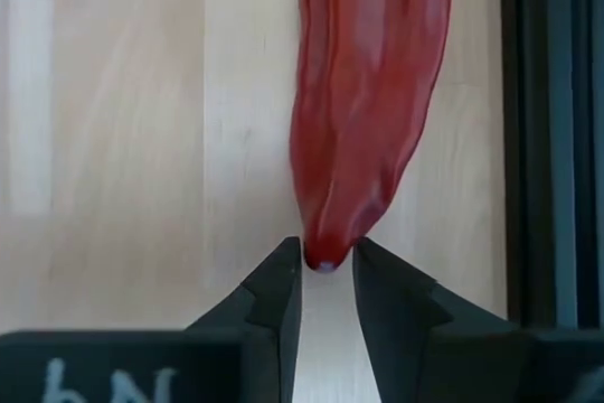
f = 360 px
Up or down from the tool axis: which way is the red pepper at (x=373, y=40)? up
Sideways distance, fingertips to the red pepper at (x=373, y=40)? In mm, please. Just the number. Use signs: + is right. 14
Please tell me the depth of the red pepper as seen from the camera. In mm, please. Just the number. 101
